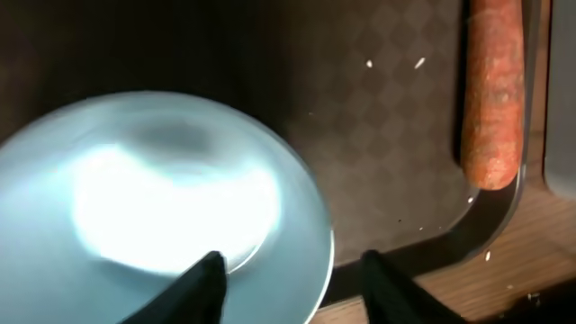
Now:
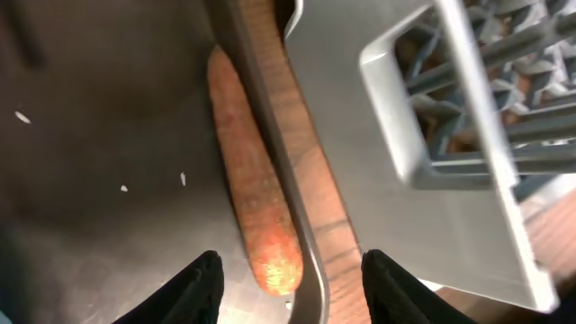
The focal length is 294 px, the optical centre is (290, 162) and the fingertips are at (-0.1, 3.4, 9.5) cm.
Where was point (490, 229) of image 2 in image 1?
out of view
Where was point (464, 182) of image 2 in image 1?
out of view
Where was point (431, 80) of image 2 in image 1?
out of view
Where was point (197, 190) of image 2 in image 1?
[426, 76]
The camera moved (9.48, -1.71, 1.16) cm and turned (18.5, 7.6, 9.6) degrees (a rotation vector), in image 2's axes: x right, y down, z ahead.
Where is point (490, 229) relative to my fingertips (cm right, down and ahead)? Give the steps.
In image 1: out of view, so can't triangulate
Depth ~ 10.3 cm
Right of the camera = (x - centre x) * depth / focal length = (490 - 290) * 10.3 / 294 = 7.0 cm
Down from the camera = (y - centre y) * depth / focal length = (229 - 162) * 10.3 / 294 = 2.3 cm
From the fingertips = (right, down, depth) - fingertips = (7.0, 2.3, 10.3) - (-0.1, 3.4, 9.5) = (7.1, -1.1, 0.8) cm
Would closing now pinch that exact spot? no
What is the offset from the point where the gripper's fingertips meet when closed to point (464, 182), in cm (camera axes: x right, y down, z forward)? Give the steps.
In image 1: out of view, so can't triangulate
Depth ~ 10.8 cm
Right of the camera = (x - centre x) * depth / focal length = (464 - 290) * 10.8 / 294 = 6.4 cm
Down from the camera = (y - centre y) * depth / focal length = (182 - 162) * 10.8 / 294 = 0.7 cm
From the fingertips = (right, down, depth) - fingertips = (6.4, 0.7, 10.8) - (-0.1, 3.4, 9.5) = (6.5, -2.7, 1.3) cm
Would closing now pinch that exact spot? no
